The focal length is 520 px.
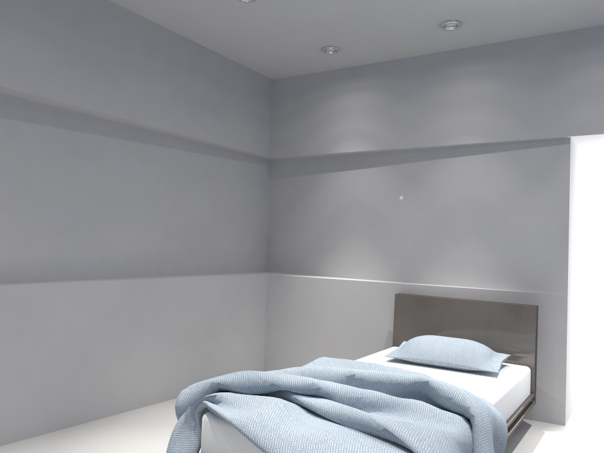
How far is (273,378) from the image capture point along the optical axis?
2382mm

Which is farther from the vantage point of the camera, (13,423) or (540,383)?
(540,383)

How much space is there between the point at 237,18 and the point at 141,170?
1.28m

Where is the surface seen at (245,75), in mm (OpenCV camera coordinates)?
(-502, -1350, 4666)

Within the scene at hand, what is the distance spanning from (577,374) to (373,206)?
211 cm

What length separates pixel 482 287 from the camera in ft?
13.0

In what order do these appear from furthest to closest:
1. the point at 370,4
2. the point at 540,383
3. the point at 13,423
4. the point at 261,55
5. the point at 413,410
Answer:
the point at 261,55 > the point at 540,383 > the point at 370,4 > the point at 13,423 > the point at 413,410

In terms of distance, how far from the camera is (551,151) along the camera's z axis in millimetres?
3727

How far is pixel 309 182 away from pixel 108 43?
212 cm

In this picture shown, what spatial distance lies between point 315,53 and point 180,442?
3.14 m

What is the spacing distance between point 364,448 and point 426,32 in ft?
9.79

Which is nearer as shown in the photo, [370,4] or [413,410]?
[413,410]

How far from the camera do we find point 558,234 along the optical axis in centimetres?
368

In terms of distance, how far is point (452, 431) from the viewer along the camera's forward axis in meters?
2.09

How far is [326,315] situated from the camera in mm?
4462

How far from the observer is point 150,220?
12.9 feet

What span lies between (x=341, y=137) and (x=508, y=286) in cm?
186

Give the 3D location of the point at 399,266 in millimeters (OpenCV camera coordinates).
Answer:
(804, 330, 4336)

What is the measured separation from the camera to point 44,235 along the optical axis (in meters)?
3.24

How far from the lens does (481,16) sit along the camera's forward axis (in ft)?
11.5

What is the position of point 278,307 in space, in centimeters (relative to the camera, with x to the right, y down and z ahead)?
(-21, 73, 468)

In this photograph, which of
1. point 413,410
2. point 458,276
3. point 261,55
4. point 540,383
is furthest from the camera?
point 261,55

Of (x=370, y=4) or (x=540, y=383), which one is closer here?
(x=370, y=4)
